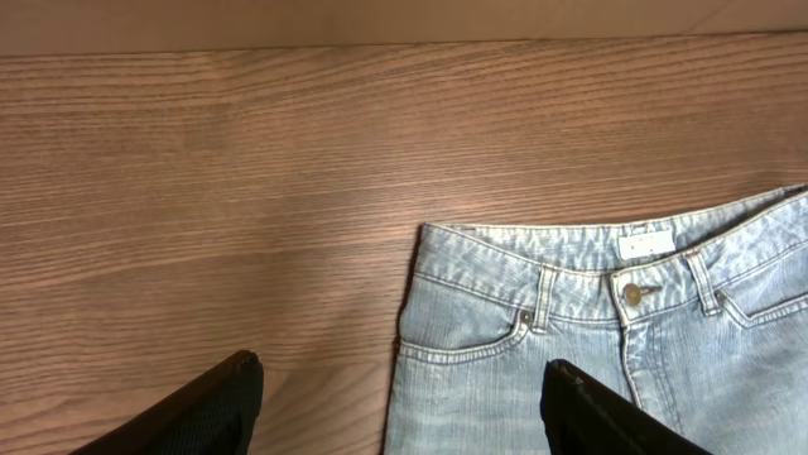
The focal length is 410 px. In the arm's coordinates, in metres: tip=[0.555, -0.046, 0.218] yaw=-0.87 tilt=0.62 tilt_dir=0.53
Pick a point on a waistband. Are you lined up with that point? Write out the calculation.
Waistband: pixel (548, 269)
Spot straight below the gripper: (368, 315)
Gap right in the picture ~ 0.145 m
Gap up in the picture ~ 0.037 m
Picture right, in the arm's axes = (cos(yaw), sin(yaw)) = (cos(-0.87), sin(-0.87)) = (0.645, -0.764)
Picture up, in the arm's axes = (-sin(yaw), cos(yaw)) = (0.764, 0.645)
Move = gap right * picture right + gap up * picture up = 0.145 * (0.645, -0.764) + 0.037 * (0.764, 0.645) = (0.122, -0.087) m
Target = tip + move = (0.555, -0.046) + (0.122, -0.087) = (0.677, -0.133) m
Length of the move = sqrt(0.122**2 + (-0.087)**2) = 0.150 m
Lined up (within 0.02 m)? 0.150 >= 0.02, so no
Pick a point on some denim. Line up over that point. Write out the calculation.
Denim: pixel (518, 303)
Spot straight below the gripper: (368, 315)
Gap right in the picture ~ 0.119 m
Gap up in the picture ~ 0.009 m
Picture right, in the arm's axes = (cos(yaw), sin(yaw)) = (cos(-0.87), sin(-0.87)) = (0.645, -0.764)
Picture up, in the arm's axes = (-sin(yaw), cos(yaw)) = (0.764, 0.645)
Move = gap right * picture right + gap up * picture up = 0.119 * (0.645, -0.764) + 0.009 * (0.764, 0.645) = (0.084, -0.085) m
Target = tip + move = (0.555, -0.046) + (0.084, -0.085) = (0.639, -0.131) m
Length of the move = sqrt(0.084**2 + (-0.085)**2) = 0.120 m
Lined up before the move (within 0.02 m)? 0.120 >= 0.02, so no
